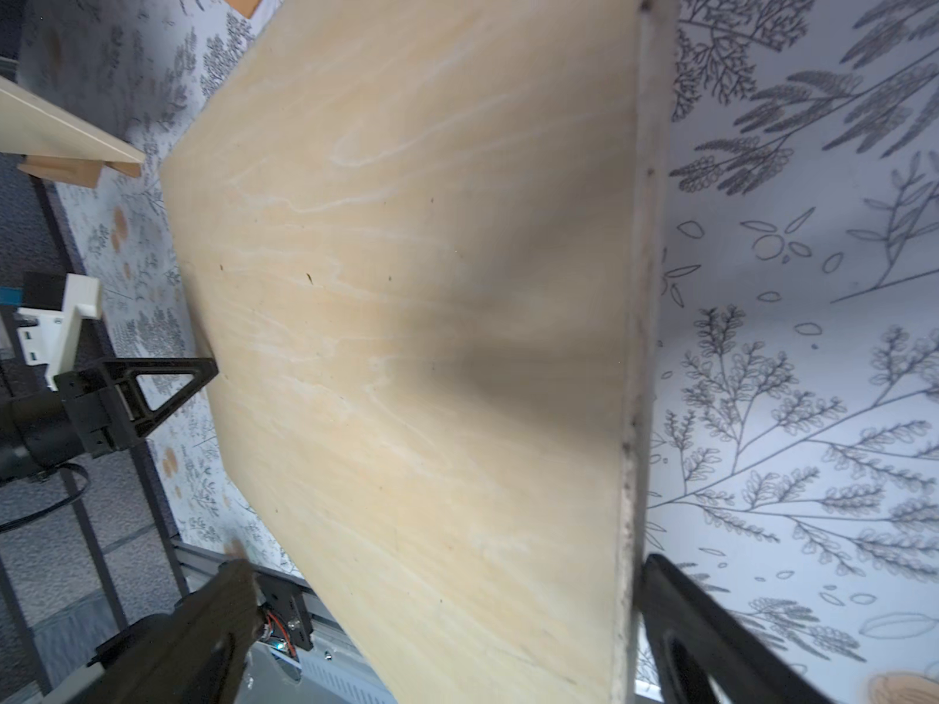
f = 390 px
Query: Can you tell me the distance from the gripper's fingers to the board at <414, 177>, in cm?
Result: 10.1cm
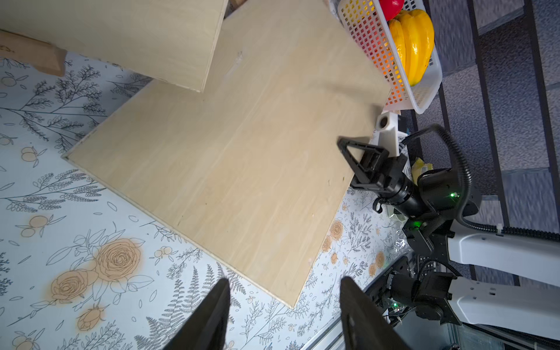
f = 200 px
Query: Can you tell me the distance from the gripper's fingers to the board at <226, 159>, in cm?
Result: 17.0cm
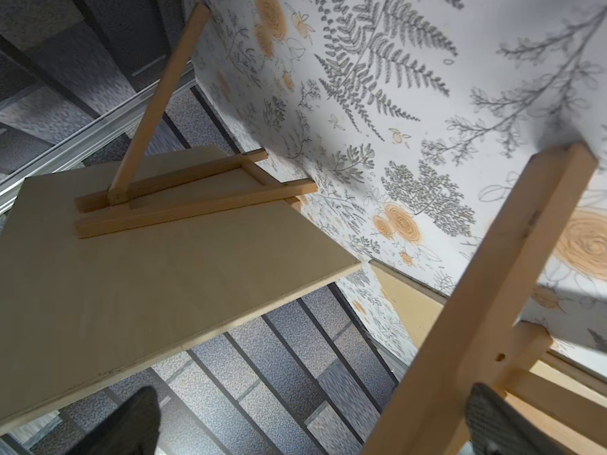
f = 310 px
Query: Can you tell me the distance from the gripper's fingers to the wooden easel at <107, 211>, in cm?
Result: 36.1cm
